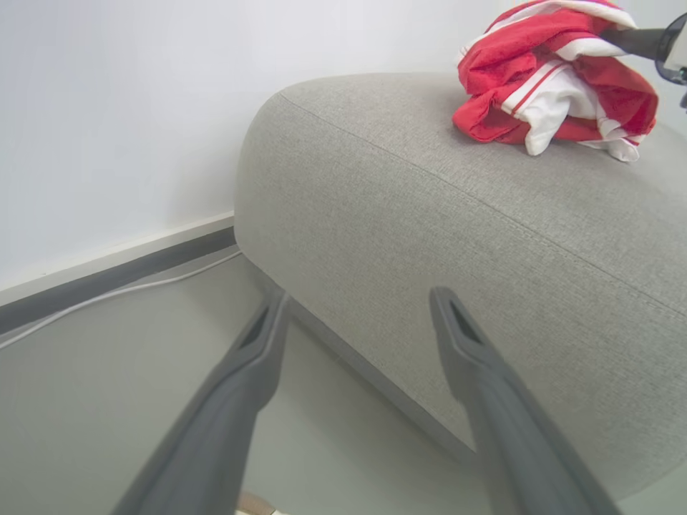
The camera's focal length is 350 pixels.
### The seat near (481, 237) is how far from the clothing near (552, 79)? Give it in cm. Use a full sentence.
The vector from the clothing near (552, 79) to the seat near (481, 237) has a length of 16.6cm.

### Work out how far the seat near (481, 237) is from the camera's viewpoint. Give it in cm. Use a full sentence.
Looking through the camera, the seat near (481, 237) is about 27.5cm away.

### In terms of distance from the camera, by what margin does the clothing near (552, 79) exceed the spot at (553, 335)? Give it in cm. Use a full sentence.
The depth of the clothing near (552, 79) exceeds that of the spot at (553, 335) by 5.4cm.

